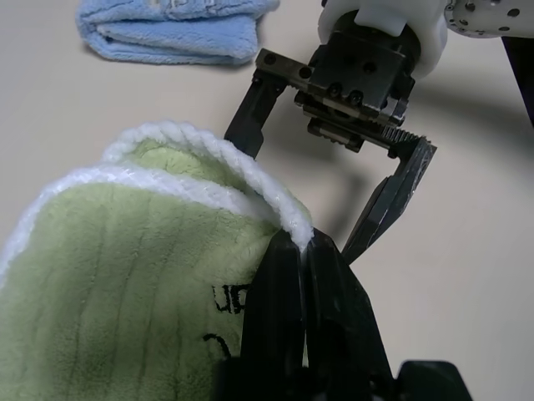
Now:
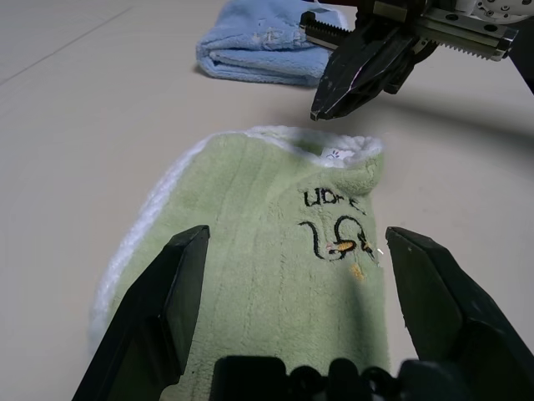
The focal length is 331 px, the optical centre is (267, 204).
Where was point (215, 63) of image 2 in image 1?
[108, 41]
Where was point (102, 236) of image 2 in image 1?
out of view
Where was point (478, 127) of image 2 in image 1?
[443, 112]
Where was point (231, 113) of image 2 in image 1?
[135, 120]
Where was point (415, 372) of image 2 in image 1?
on the gripper
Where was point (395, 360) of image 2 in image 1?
out of view
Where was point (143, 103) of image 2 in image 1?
[15, 114]
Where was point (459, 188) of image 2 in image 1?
[415, 213]
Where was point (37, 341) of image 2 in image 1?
out of view
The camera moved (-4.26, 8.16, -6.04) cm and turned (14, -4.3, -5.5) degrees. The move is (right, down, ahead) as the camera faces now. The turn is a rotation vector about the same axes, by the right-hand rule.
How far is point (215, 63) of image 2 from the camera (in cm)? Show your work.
Same point in image 1: (108, 41)
Lens distortion: small
Corrected for the turn = (108, 41) rotated by (-14, 4.3, 5.5) degrees = (160, 124)
Shift in y = 124 - 63 = 61 px
Pixels from centre = 124 - 204 = -80 px
Depth = (focal length * move down - pixels from centre * move ahead) / shift = (331 * 8.16 - (-80) * (-6.04)) / 61 = (2700.96 - 483.2) / 61 = 2217.76 / 61 = 36.4 cm
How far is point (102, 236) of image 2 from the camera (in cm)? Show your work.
Same point in image 1: out of view, so can't triangulate
Estimated depth: about 22.5 cm
